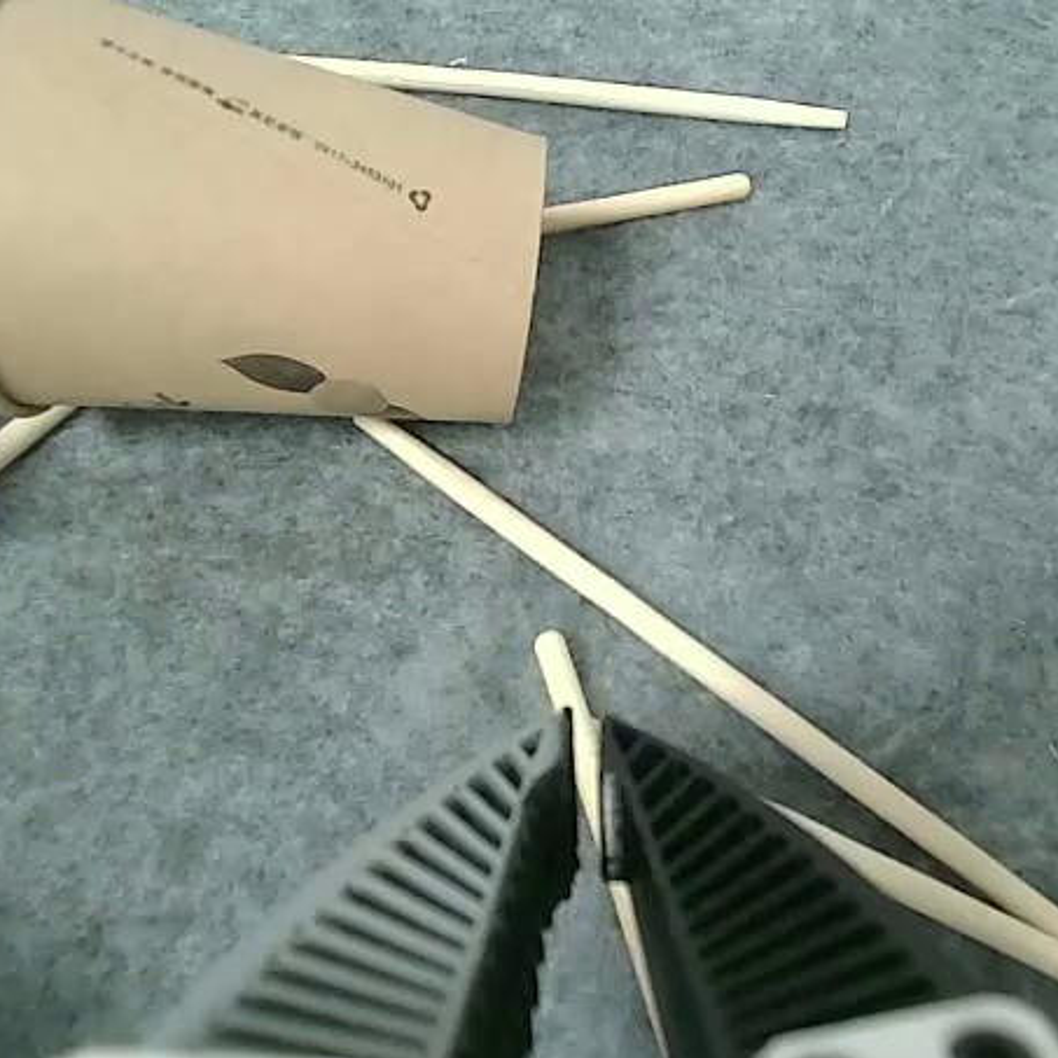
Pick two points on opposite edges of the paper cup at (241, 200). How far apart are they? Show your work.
Real size ~ 4.7 cm
Edge pixels: (239, 410), (243, 48)
Size in pixels = sqrt((243 - 239)**2 + (410 - 48)**2) = 362 px
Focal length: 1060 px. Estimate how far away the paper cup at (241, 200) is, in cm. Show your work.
Distance = focal length * real size / size in pixels = 1060 * 4.7 / 362 = 13.8 cm
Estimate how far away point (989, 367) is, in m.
0.181
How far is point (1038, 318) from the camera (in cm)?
18.5
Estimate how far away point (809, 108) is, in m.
0.193
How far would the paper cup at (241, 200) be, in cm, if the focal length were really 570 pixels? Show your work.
Distance = focal length * real size / size in pixels = 570 * 4.7 / 362 = 7.4 cm
